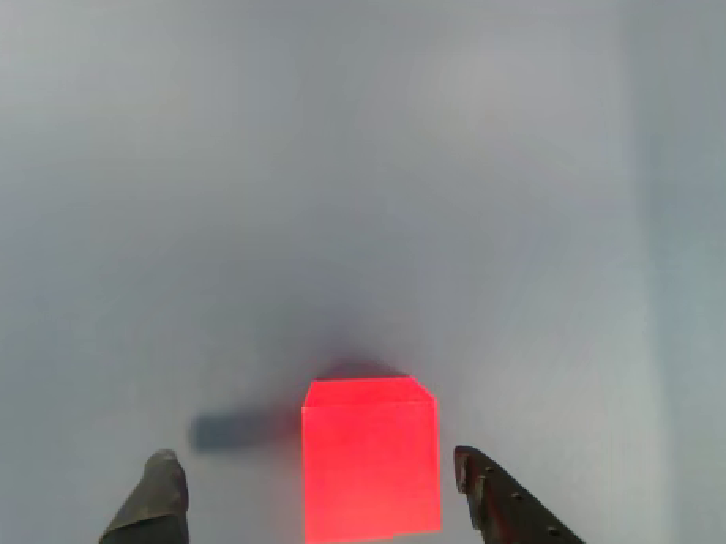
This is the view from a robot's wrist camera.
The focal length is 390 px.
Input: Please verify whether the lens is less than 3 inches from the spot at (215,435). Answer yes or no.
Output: no
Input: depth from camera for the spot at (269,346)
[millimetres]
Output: It's about 145 millimetres away.
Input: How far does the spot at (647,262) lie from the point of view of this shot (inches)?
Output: Depth: 6.2 inches.
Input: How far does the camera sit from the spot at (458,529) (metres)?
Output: It's about 0.144 metres away.
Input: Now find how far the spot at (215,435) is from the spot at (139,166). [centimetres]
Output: Approximately 10.1 centimetres.
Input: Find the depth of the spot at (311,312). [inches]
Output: About 5.8 inches.
